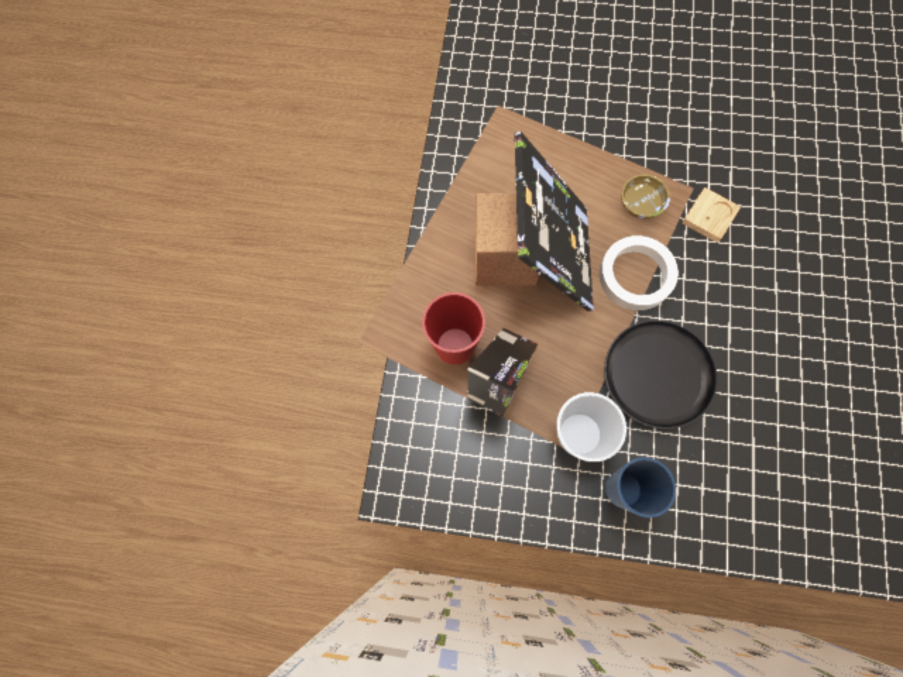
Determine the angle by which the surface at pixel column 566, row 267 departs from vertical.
32 degrees
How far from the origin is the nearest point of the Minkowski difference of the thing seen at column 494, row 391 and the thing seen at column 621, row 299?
12.2 cm
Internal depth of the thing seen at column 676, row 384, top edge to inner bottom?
1.7 cm
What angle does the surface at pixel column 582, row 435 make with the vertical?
90 degrees
